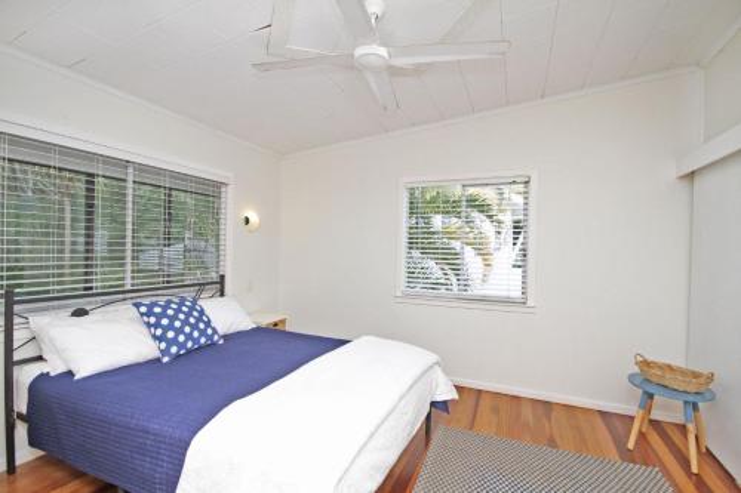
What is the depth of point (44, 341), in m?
2.126
